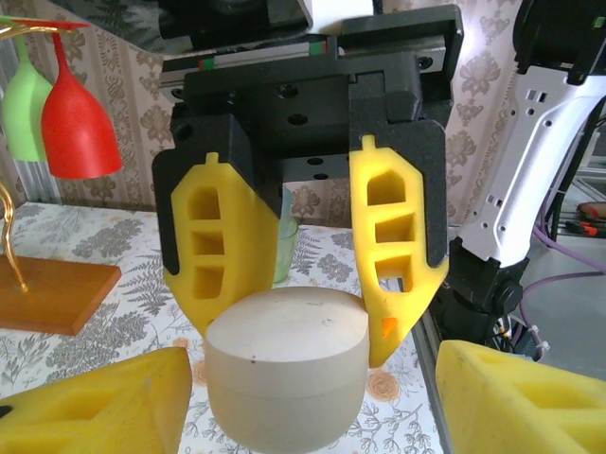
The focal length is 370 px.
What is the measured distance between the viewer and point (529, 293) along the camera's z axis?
60.0 cm

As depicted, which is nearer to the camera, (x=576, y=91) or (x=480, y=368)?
(x=480, y=368)

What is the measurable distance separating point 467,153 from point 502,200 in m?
0.356

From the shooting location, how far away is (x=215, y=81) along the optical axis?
0.365 ft

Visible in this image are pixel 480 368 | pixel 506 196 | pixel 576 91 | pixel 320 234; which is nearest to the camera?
pixel 480 368

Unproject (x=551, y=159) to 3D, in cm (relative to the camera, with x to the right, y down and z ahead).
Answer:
(22.8, -6.4, 34.0)

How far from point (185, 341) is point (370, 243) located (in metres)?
0.420

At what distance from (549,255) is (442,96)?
0.719 metres

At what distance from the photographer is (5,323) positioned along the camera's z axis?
452 mm

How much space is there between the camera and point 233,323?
0.090 metres

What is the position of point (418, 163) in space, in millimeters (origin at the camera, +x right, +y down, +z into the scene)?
(29, -17, 97)

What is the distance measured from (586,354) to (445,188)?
559 millimetres

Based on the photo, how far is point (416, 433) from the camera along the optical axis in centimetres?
38.1

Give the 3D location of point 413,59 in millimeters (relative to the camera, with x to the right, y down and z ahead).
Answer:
(30, -47, 101)

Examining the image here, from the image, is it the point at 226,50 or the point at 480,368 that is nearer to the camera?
the point at 480,368

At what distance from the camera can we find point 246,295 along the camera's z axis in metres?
0.119

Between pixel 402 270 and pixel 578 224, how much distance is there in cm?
87.8

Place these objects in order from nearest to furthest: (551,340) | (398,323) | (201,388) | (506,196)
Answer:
(398,323) < (506,196) < (201,388) < (551,340)

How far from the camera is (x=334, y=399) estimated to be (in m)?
0.080

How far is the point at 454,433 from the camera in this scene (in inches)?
3.30

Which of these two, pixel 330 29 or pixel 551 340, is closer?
pixel 330 29

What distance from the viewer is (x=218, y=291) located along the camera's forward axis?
11.7cm

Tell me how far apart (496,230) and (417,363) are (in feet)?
0.635
